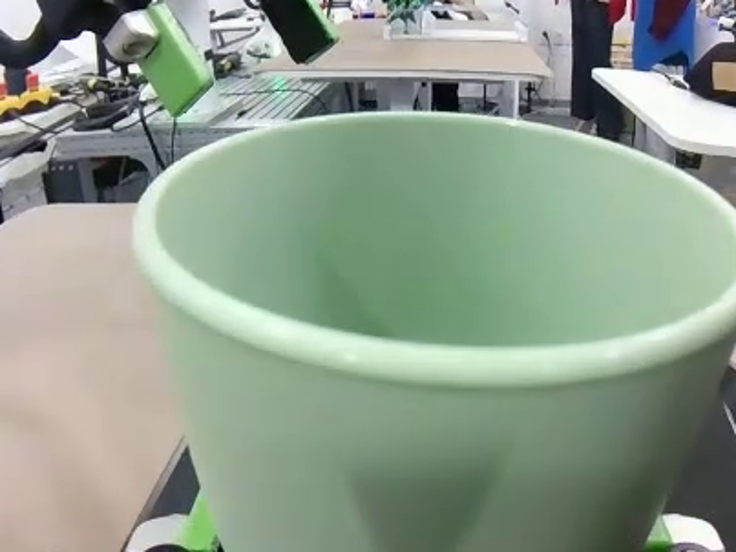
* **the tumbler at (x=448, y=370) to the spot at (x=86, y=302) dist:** 42 cm.
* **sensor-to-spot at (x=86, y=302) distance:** 42 cm.
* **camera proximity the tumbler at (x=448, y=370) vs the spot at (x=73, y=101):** The tumbler at (x=448, y=370).
